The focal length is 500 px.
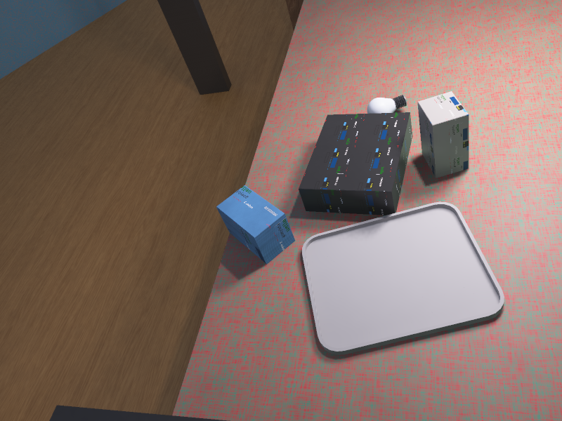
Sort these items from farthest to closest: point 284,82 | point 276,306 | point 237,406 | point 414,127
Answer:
point 284,82
point 414,127
point 276,306
point 237,406

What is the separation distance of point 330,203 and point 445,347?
32.8 centimetres

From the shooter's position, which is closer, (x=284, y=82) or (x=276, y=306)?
(x=276, y=306)

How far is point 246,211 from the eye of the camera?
0.884 meters

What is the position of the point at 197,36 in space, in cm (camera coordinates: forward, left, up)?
(244.1, 40.8, 85.6)

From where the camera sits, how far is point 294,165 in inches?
41.49

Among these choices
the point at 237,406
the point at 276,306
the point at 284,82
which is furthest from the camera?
the point at 284,82

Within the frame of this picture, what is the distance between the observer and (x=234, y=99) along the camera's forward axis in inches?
101.70

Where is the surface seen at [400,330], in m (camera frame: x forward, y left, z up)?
(0.729, -0.174, -0.176)

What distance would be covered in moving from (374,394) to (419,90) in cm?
70.2

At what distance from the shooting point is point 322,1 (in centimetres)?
155.9

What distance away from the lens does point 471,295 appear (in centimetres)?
73.7

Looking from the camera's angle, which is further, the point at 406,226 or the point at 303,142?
the point at 303,142

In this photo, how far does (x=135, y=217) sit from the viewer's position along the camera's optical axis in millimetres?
2142

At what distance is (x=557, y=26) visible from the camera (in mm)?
1142

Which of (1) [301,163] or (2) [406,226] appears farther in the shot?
(1) [301,163]

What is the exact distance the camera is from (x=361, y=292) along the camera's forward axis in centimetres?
79.2

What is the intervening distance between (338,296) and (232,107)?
1.896 m

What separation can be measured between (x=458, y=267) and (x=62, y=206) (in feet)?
6.686

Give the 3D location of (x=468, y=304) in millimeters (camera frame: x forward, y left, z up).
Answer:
(729, -274, -137)

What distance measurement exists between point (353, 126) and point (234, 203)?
0.288 meters

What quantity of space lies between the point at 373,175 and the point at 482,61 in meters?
0.472

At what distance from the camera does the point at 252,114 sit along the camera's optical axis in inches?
96.37
